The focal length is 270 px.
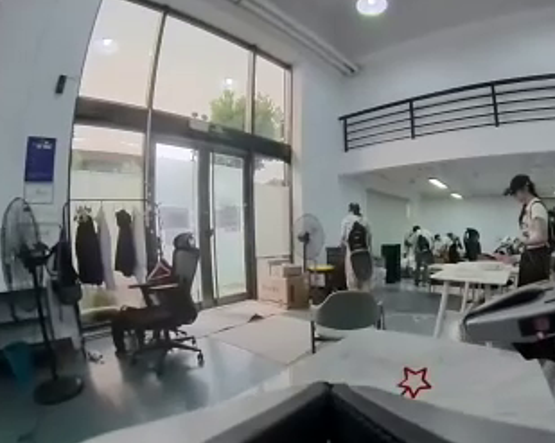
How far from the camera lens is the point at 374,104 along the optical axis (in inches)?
207.82

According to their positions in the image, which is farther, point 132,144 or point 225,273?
point 225,273

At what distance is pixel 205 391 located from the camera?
1.77 meters

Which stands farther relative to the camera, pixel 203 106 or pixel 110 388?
pixel 203 106

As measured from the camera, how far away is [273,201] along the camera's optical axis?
4900 millimetres

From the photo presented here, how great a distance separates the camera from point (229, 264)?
4241 millimetres

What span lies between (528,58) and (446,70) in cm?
149.0

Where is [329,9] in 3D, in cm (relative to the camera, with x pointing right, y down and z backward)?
(83.5, -408.9, -453.8)

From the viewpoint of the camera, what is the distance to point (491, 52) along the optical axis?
3528mm

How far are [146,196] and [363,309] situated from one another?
9.755 feet

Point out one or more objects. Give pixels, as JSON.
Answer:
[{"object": "star", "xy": [415, 381]}]

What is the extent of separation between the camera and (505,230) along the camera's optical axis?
4.96 meters

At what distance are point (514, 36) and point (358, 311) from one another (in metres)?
5.47

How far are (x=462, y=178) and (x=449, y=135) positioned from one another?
51.93 inches

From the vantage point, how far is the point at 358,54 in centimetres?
549.6

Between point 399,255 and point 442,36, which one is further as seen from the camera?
point 399,255

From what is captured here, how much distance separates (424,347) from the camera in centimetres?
75.1

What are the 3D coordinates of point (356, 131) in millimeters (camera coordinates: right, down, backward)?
(1644, -1967, -5600)
